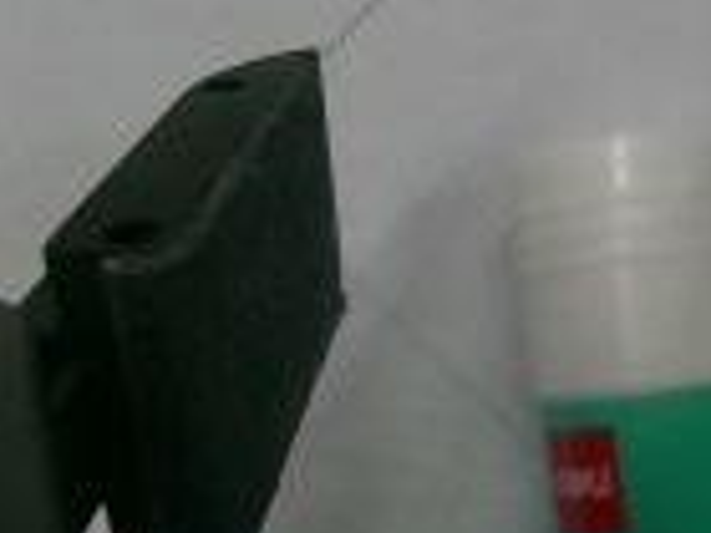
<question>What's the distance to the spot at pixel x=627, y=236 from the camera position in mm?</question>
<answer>about 107 millimetres</answer>
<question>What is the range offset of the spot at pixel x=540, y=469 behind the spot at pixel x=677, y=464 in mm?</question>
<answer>about 28 millimetres</answer>
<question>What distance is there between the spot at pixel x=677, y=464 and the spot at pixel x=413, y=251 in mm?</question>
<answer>about 45 millimetres</answer>
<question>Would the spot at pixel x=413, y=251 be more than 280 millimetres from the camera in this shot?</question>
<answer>no</answer>
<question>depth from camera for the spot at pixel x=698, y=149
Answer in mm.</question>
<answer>about 107 millimetres</answer>
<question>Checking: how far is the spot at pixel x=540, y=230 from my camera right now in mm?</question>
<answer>about 113 millimetres</answer>
